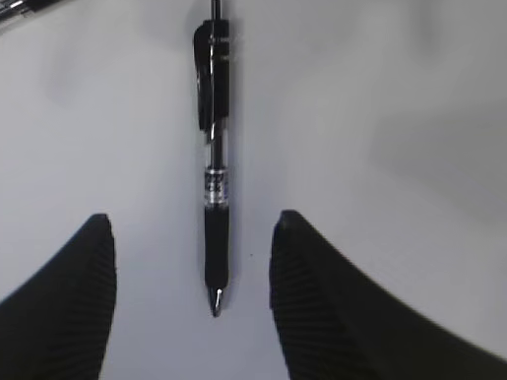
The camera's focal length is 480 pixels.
Are you pointing at the black pen at (216, 154) closely enough that the miss is under 2 centimeters? (yes/no) No.
What's the depth to the black pen at (216, 154)? A rough figure will do. It's about 22 centimeters away.
